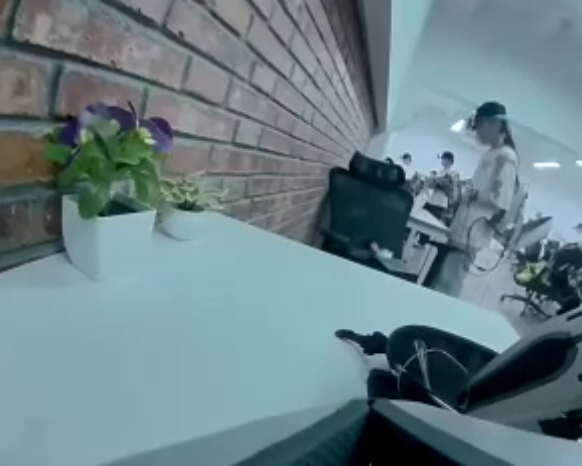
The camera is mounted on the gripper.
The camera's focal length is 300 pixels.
Tell me whether pixel 534,272 is closer to the camera than pixel 203,149. Answer yes or no.
no
Quick one: depth of pixel 580,223? Tell me briefly.
Looks like 268 centimetres.
Camera distance of pixel 506,65? Tell me briefly.
Maybe 254 centimetres.
